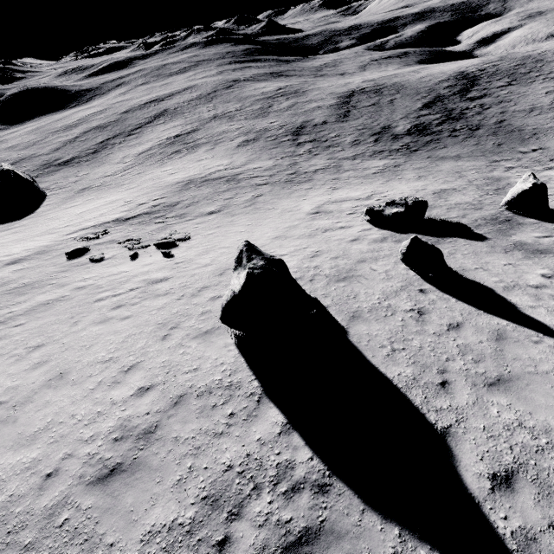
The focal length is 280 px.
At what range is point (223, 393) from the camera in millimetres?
7199

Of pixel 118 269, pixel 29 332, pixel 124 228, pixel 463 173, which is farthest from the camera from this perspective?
pixel 463 173

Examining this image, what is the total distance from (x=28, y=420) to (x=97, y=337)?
2929mm

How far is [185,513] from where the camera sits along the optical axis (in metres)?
5.23

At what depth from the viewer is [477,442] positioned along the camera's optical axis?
578 cm

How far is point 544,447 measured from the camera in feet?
18.4

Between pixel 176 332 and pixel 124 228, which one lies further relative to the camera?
pixel 124 228

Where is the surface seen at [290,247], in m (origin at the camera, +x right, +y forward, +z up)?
(0.71, 14.67, 1.58)

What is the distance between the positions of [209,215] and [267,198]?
4954mm

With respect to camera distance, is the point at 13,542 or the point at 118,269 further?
the point at 118,269

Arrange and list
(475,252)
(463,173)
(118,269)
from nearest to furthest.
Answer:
1. (475,252)
2. (118,269)
3. (463,173)

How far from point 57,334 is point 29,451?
4588mm

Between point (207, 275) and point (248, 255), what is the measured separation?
15.6ft

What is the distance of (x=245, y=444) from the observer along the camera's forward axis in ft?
20.1

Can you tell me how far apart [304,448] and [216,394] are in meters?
2.56

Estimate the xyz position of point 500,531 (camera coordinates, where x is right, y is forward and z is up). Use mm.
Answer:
(3802, 4707, -4317)

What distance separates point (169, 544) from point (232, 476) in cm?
142

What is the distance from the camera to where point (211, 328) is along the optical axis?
9328 millimetres

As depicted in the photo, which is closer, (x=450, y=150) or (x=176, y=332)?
(x=176, y=332)

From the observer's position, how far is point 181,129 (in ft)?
174

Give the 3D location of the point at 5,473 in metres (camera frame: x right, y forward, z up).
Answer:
(-5.96, 6.09, -4.33)

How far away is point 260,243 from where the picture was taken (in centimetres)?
1547

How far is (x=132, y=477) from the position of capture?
229 inches
